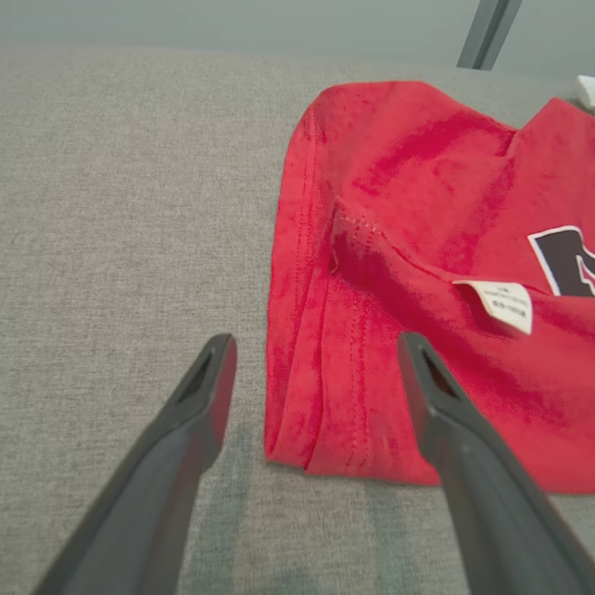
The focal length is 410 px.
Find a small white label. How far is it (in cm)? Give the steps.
Position in the image: (501, 302)
Opposite edges: (464, 279), (532, 314)
Size in pixels = √((532 − 464)² + (314 − 279)²) = 76 px
Physical size ≈ 2.9 cm
Depth = focal length × physical size ÷ size in pixels = 410 × 2.9 ÷ 76 = 15.6 cm
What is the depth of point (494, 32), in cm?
59.9
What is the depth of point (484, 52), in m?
0.621
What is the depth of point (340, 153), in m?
0.216
